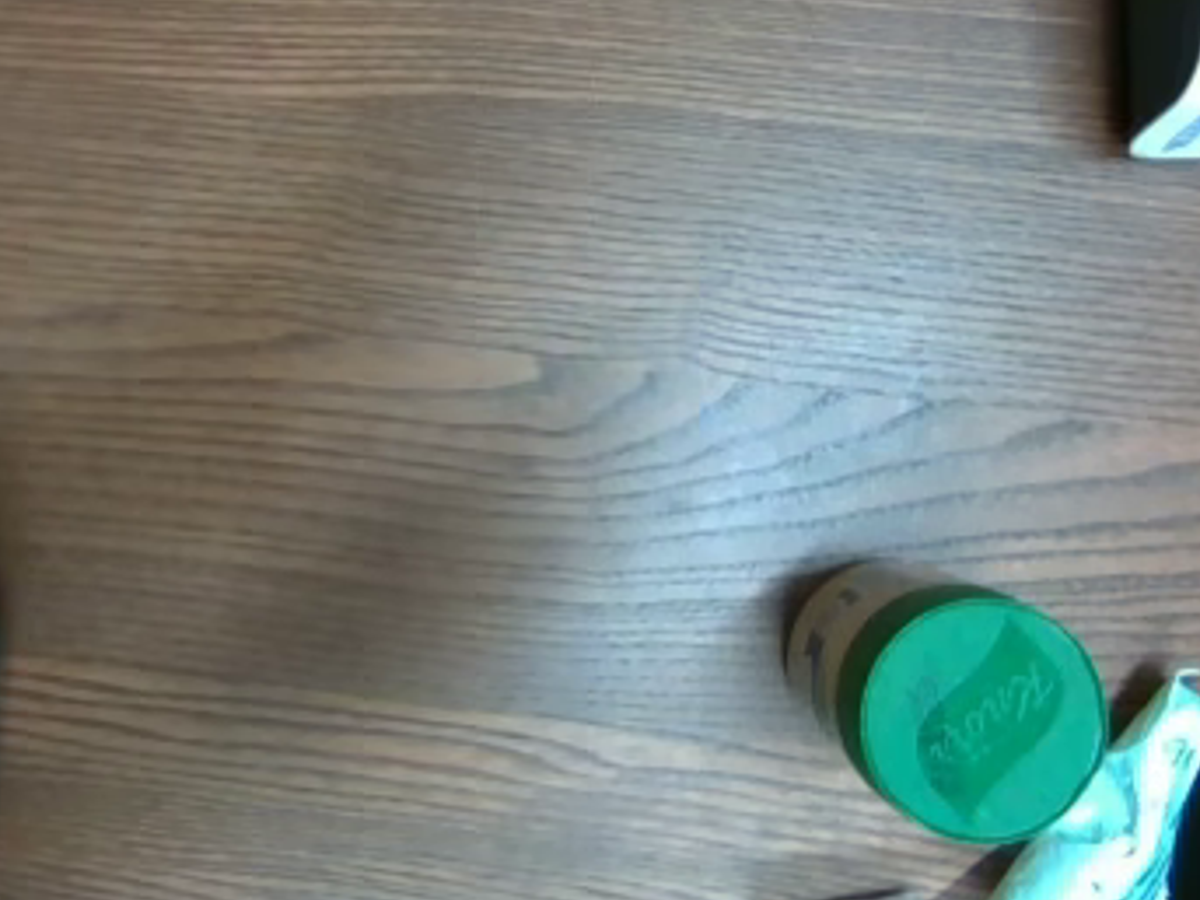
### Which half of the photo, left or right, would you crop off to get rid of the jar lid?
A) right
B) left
A

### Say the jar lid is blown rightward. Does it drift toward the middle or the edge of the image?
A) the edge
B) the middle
A

